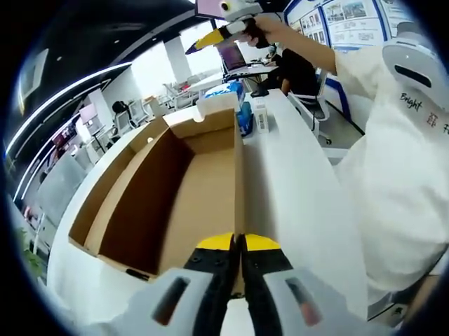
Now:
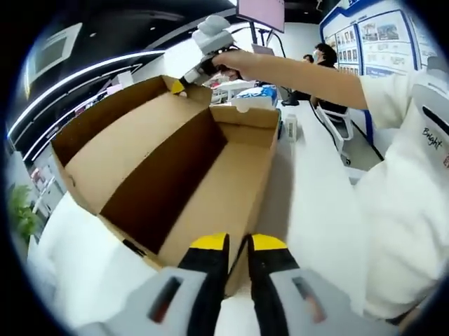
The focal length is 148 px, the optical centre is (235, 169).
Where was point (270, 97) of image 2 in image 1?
[235, 92]
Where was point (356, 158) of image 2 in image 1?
[336, 137]
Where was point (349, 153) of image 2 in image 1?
[329, 133]
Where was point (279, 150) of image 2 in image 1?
[253, 145]
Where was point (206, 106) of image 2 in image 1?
moved
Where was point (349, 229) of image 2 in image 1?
[337, 214]
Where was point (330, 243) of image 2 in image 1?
[318, 232]
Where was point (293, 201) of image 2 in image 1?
[273, 195]
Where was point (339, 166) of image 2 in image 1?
[317, 149]
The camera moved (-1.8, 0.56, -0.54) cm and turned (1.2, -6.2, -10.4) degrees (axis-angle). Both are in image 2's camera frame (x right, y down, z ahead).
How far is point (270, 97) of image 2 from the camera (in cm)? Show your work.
Same point in image 1: (235, 92)
Lens distortion: too large to triangulate
Estimated depth ≈ 28.6 cm
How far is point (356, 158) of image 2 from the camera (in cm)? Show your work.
Same point in image 1: (336, 137)
Lens distortion: too large to triangulate
Estimated depth ≈ 119.0 cm
